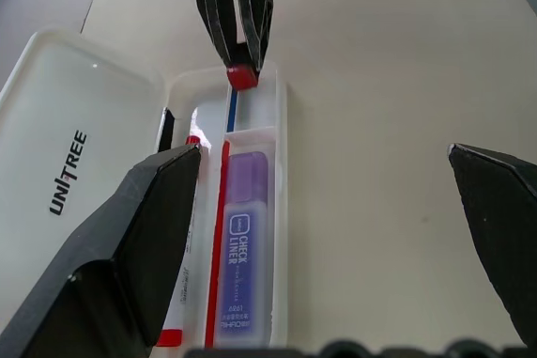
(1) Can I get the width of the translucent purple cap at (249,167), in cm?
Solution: 2.6 centimetres
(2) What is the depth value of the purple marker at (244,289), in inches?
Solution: 7.8 inches
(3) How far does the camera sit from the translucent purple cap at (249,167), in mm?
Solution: 238 millimetres
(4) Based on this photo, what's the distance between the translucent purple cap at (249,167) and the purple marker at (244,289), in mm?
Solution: 74 millimetres
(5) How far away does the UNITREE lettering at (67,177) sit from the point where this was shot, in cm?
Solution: 21.4 centimetres
